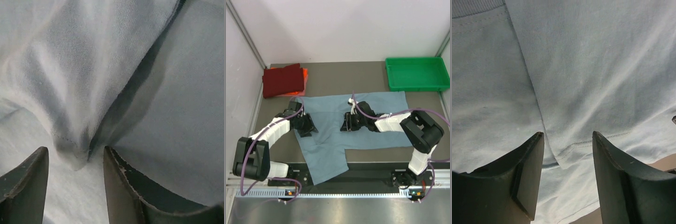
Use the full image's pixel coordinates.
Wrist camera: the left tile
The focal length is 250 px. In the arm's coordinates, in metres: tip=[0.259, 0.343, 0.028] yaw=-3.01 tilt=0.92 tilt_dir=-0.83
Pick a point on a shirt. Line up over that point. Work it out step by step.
Shirt: pixel (69, 59)
Where the gripper would land: (75, 152)
Offset right in the image ≈ -0.001 m
Offset up in the image ≈ 0.054 m
Image right, in the arm's axes = (cos(yaw), sin(yaw)) = (cos(-3.01), sin(-3.01)) = (-0.991, -0.131)
Image up, in the arm's axes = (-sin(yaw), cos(yaw)) = (0.131, -0.991)
Move = offset right * image right + offset up * image up = -0.001 * (-0.991, -0.131) + 0.054 * (0.131, -0.991) = (0.008, -0.053) m
Target = tip + move = (0.259, 0.343) + (0.008, -0.053) = (0.267, 0.290) m
Length of the move = sqrt(0.008^2 + (-0.053)^2) = 0.054 m
Lined up already (within 0.02 m)? 0.054 >= 0.02, so no
